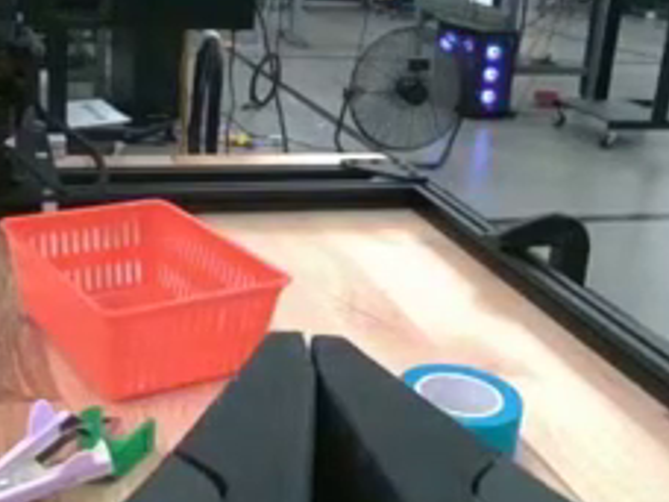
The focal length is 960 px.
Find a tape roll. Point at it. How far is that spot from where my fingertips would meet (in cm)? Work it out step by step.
Where the fingertips would meet: at (310, 371), depth ≈ 10.9 cm
Tape roll: at (462, 391), depth ≈ 47.2 cm
Forward = object depth - fingertip depth = 47.2 - 10.9 = 36.3 cm
Right of the fingertips ≈ 11.1 cm
Down from the fingertips ≈ 7.2 cm
Straight-line distance = √(forward² + right² + down²) = √(36.3² + 11.1² + 7.2²) = 38.6 cm
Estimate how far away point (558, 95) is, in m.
5.331
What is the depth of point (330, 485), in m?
0.086
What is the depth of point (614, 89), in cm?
541.1
